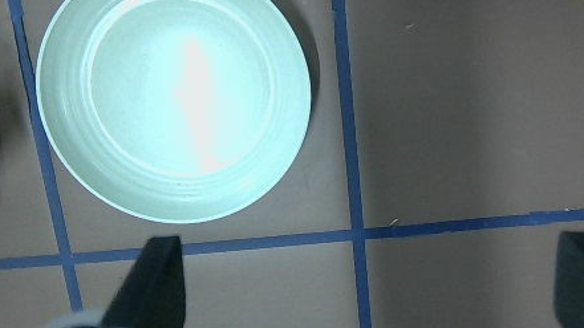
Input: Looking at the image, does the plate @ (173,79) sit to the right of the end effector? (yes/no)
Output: No
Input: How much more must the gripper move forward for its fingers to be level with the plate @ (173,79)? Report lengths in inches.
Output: 12.0
